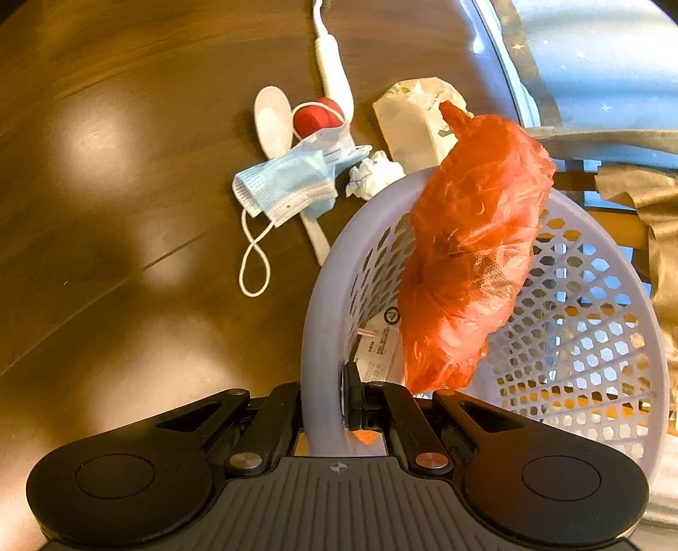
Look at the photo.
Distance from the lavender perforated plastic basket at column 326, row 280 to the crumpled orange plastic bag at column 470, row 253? 56 millimeters
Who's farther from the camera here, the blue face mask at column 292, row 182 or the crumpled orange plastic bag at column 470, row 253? The blue face mask
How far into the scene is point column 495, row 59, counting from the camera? 487 millimeters
